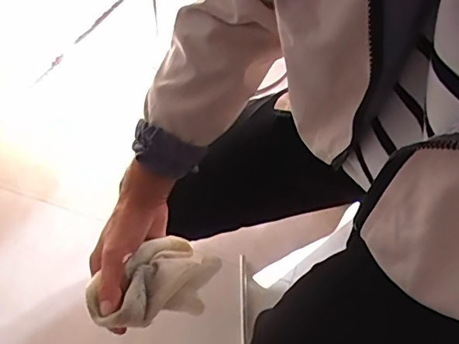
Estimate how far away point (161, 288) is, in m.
0.477
